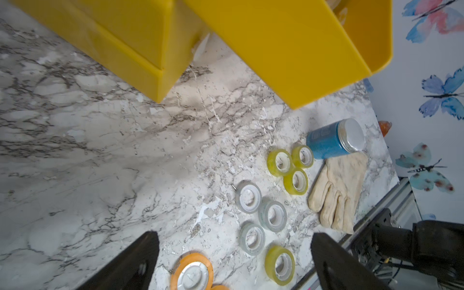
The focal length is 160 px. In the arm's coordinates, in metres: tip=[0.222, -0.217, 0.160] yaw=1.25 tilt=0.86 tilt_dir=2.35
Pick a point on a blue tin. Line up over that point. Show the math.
Blue tin: pixel (336, 140)
Going straight down, the gripper lands at: (183, 215)
Error right in the picture ≈ 0.257 m
Error up in the picture ≈ 0.118 m
Picture right, in the arm's axes = (cos(yaw), sin(yaw)) = (cos(1.25), sin(1.25)) = (0.315, 0.949)
Picture up, in the arm's axes = (-sin(yaw), cos(yaw)) = (-0.949, 0.315)
Move = error right × picture right + error up × picture up = 0.257 × (0.315, 0.949) + 0.118 × (-0.949, 0.315) = (-0.031, 0.281) m
Goal = tip + move = (0.222, -0.217) + (-0.031, 0.281) = (0.191, 0.064) m
Distance to move = √((-0.031)² + 0.281²) = 0.283 m
Lined up already (within 0.02 m)? 0.283 ≥ 0.02, so no
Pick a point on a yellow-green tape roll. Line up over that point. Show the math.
Yellow-green tape roll: pixel (279, 269)
Going straight down, the gripper lands at: (183, 215)
Error right in the picture ≈ 0.163 m
Error up in the picture ≈ -0.086 m
Picture right, in the arm's axes = (cos(yaw), sin(yaw)) = (cos(1.25), sin(1.25)) = (0.315, 0.949)
Picture up, in the arm's axes = (-sin(yaw), cos(yaw)) = (-0.949, 0.315)
Move = error right × picture right + error up × picture up = 0.163 × (0.315, 0.949) + (-0.086) × (-0.949, 0.315) = (0.133, 0.128) m
Goal = tip + move = (0.222, -0.217) + (0.133, 0.128) = (0.355, -0.089) m
Distance to move = √(0.133² + 0.128²) = 0.185 m
Lined up already (within 0.02 m)? 0.185 ≥ 0.02, so no
